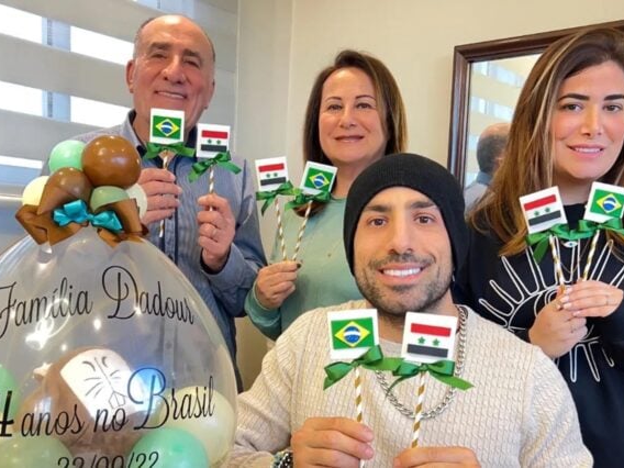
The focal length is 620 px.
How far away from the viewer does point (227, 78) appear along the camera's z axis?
224 centimetres

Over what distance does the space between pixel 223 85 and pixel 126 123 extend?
2.45 ft

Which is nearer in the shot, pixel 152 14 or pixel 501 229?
pixel 501 229

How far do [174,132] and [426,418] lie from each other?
0.76 meters

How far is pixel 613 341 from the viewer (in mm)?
1097

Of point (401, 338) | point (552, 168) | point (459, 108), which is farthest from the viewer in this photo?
point (459, 108)

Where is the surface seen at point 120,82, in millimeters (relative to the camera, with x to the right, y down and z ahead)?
(-581, -458, 1875)

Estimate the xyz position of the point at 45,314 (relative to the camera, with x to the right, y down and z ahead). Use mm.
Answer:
(-288, 87, 666)

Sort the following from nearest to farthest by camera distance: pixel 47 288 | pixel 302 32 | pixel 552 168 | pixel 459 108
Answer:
pixel 47 288
pixel 552 168
pixel 459 108
pixel 302 32

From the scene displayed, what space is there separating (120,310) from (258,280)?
707 mm

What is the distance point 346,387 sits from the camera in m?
1.04

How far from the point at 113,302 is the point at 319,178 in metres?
0.81

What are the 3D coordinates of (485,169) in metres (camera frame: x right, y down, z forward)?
(0.54, -0.20, 1.96)

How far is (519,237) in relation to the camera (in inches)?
48.0

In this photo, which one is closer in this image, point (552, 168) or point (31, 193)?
point (31, 193)

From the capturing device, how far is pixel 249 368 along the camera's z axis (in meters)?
2.34

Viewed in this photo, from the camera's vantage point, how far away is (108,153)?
705mm

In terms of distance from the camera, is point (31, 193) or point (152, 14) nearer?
point (31, 193)

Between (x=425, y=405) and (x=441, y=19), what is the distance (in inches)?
59.2

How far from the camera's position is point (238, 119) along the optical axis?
231 centimetres

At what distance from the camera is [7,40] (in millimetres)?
1582

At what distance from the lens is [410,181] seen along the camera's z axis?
3.41ft

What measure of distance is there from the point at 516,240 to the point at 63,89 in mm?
1267
